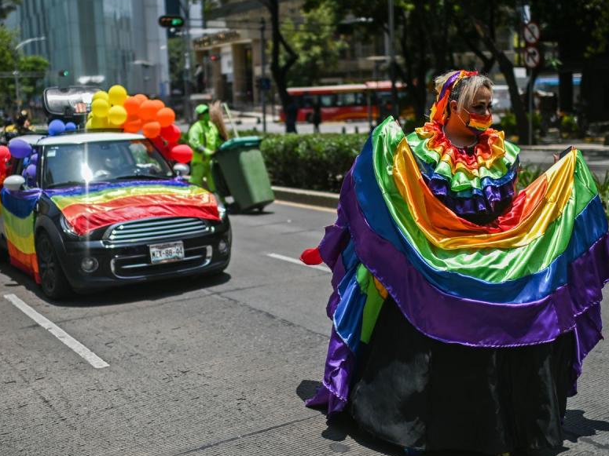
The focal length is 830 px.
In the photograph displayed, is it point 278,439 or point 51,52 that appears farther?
point 51,52

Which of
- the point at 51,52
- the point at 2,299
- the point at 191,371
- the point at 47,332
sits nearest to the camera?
the point at 191,371

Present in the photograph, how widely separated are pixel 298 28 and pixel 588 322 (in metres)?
73.1

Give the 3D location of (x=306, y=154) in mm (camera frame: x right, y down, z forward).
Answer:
(45, -1409, 15771)

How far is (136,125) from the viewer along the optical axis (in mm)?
10213

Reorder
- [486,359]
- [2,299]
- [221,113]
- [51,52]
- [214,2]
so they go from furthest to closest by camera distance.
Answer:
[51,52] → [214,2] → [221,113] → [2,299] → [486,359]

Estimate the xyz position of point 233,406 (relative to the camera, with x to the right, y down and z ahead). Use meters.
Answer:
(-0.43, 1.09, 5.01)

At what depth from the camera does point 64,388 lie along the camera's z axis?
216 inches

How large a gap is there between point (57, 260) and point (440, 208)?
15.6 feet

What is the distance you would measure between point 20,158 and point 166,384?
15.3ft

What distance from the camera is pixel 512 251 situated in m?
4.04

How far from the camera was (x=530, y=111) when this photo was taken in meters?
25.2

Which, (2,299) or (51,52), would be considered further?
(51,52)

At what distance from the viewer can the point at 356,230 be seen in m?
4.27

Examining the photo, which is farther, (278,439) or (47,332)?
(47,332)

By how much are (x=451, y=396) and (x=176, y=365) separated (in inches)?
100

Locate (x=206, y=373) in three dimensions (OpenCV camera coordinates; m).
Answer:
(-0.68, 1.00, 5.69)

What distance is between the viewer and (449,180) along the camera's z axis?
13.9 ft

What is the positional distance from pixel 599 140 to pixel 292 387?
88.3 ft

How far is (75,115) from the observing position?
39.6ft

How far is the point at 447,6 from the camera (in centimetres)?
2962

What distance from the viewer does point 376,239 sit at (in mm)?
4158

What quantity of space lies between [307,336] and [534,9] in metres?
31.4
